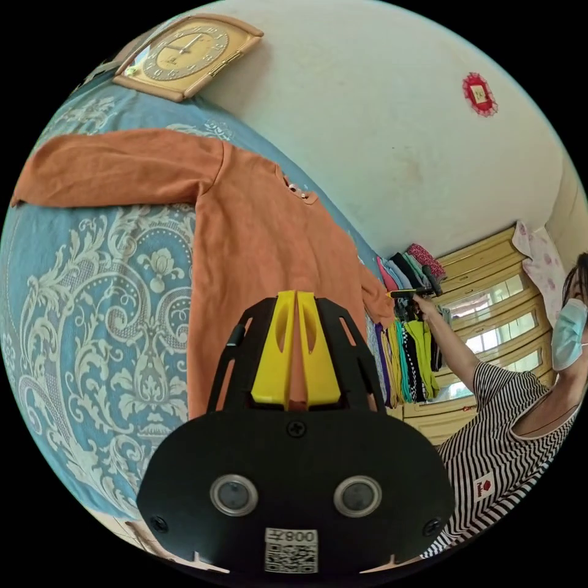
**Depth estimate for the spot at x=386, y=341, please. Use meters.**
about 0.893 meters

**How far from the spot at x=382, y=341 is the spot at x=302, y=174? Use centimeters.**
about 105.7 centimeters

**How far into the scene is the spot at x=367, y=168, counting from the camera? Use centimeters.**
about 85.0 centimeters

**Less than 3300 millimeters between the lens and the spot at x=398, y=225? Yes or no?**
yes

